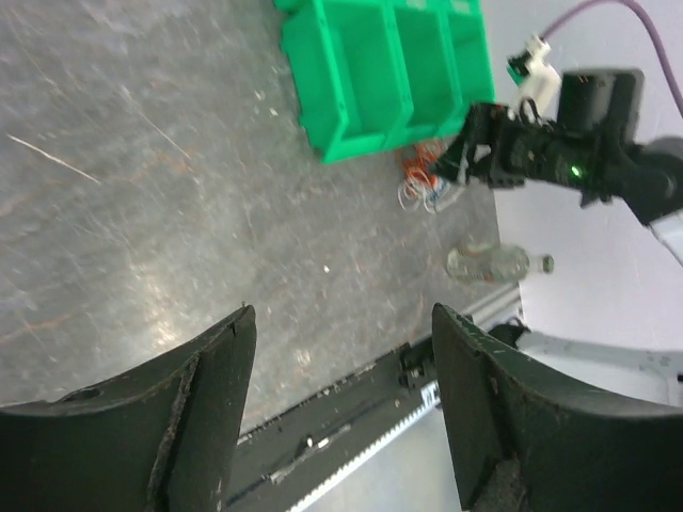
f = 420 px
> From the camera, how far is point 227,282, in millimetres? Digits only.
454
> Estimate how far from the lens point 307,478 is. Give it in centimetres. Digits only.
51.9
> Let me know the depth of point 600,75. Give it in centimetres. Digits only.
38.2
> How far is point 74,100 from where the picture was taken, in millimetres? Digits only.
358
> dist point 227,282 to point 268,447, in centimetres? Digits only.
20.1
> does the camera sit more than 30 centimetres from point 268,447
Yep.
